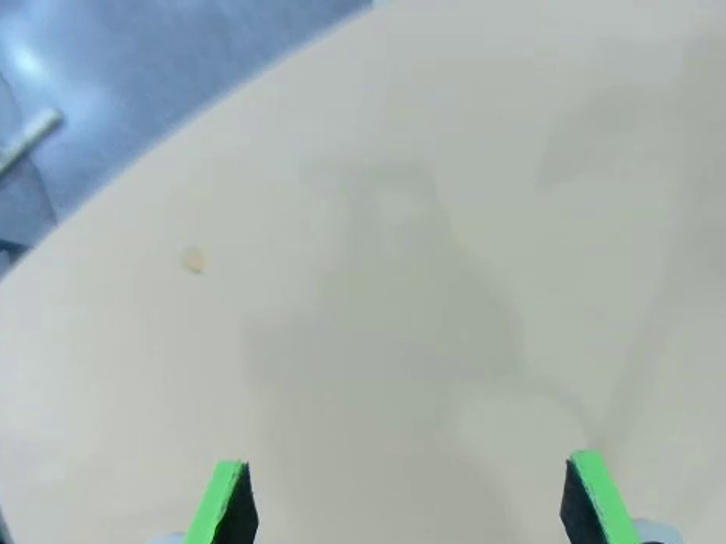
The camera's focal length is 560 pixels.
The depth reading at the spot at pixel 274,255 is 35.4 centimetres.
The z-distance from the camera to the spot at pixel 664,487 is 26.9 centimetres.
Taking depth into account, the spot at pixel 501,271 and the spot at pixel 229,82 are 139.5 centimetres apart.
